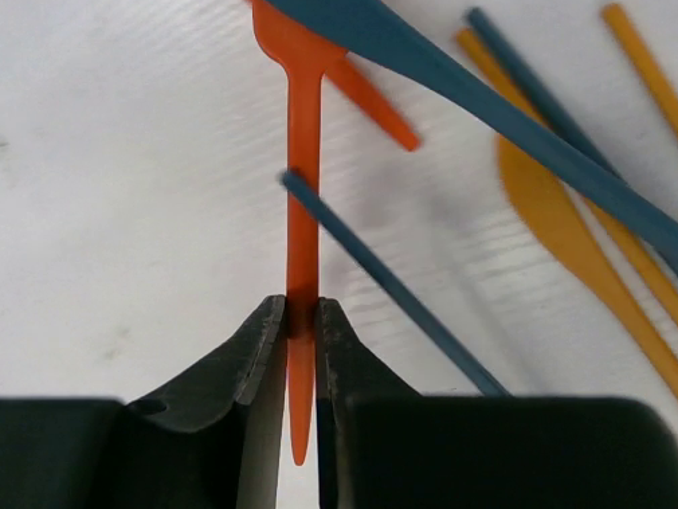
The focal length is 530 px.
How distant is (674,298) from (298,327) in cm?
11.2

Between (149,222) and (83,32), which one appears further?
(149,222)

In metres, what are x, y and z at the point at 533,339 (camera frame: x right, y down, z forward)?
(0.064, 0.028, 0.174)

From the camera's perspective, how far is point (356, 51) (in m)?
0.111

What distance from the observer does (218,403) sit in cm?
7.5

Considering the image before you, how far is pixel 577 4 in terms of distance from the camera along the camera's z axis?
0.129 meters

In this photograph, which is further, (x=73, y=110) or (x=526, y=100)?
(x=73, y=110)

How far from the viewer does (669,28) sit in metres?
0.128

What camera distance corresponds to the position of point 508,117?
12.5cm

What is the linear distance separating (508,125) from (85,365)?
0.194m

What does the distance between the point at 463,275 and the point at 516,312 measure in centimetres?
2.1

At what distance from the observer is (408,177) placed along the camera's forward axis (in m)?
0.157

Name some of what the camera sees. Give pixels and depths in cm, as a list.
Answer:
- yellow-orange knife (563, 227): 15.4 cm
- slender dark blue handle (388, 281): 17.0 cm
- dark blue knife (408, 39): 10.9 cm
- orange fork (304, 169): 12.3 cm

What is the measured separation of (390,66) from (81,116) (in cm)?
11.1

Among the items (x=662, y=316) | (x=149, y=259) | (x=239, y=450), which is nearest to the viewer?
(x=239, y=450)

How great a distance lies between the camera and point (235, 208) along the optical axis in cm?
17.3

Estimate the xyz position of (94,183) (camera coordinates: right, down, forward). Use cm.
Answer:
(-8.5, -2.5, 17.9)

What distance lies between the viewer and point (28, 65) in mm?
163
